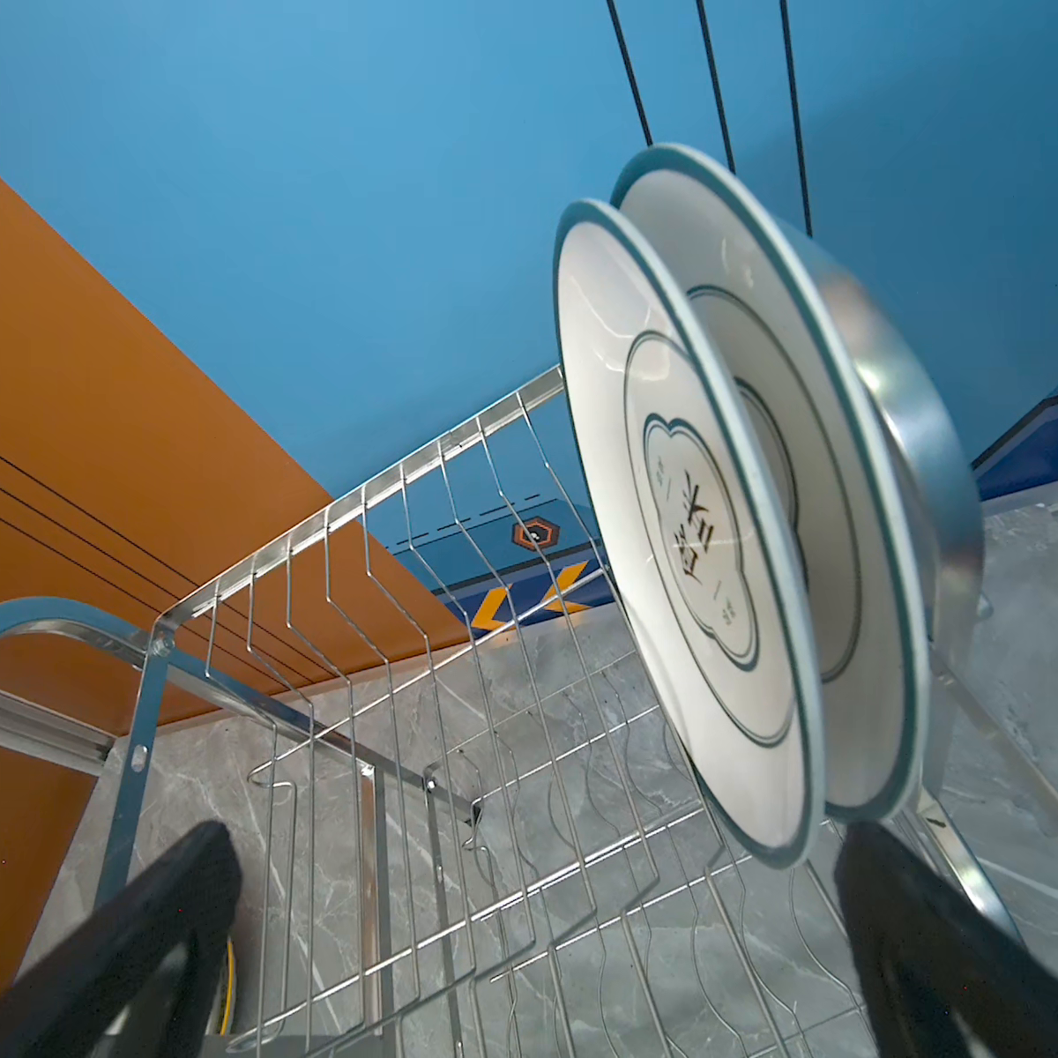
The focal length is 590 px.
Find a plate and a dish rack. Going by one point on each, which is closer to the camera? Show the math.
Plate: pixel (697, 541), depth ≈ 16.8 cm
Dish rack: pixel (556, 945), depth ≈ 43.8 cm
Comparison: 16.8 < 43.8
Closer: plate
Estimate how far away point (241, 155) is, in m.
0.312
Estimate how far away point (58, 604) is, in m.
0.273
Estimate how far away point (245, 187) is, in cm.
32.3
